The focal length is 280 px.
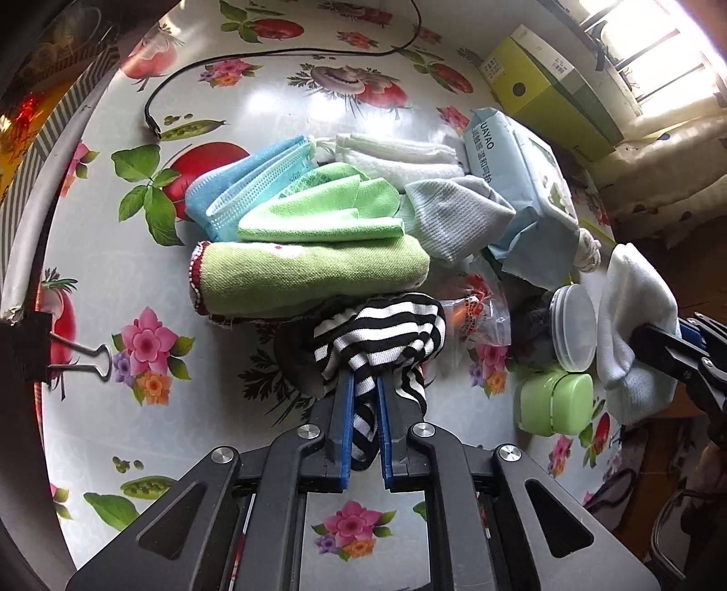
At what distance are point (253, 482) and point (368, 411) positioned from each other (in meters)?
0.06

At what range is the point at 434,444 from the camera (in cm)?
7.1

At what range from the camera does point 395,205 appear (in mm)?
173

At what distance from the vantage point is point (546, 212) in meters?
0.17

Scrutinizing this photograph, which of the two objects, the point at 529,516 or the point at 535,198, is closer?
the point at 529,516

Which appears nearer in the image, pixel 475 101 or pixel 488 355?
pixel 488 355

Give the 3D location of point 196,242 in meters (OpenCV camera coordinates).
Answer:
(-0.102, -0.039, 0.149)

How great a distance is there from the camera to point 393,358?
0.381 feet

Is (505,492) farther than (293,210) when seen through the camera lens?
No

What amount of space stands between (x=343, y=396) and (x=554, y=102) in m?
0.46

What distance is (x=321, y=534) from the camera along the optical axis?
0.465 ft

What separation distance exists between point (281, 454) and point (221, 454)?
1.8cm

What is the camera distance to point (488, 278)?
19.3cm

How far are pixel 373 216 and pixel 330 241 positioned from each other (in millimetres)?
55

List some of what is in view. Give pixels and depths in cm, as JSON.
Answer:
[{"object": "black-and-white striped sock", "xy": [381, 332], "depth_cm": 12.1}, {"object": "white cloth", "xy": [395, 154], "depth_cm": 18.0}, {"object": "blue mask", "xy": [254, 182], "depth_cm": 13.3}, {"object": "folded green towel", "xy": [309, 272], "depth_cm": 11.4}, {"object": "green jar", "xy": [554, 400], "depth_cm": 16.9}, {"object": "grey sock", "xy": [454, 213], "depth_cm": 16.1}]

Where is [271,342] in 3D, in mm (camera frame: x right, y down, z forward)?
(-53, 22, 157)

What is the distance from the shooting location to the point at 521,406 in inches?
7.90

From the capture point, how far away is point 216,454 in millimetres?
64
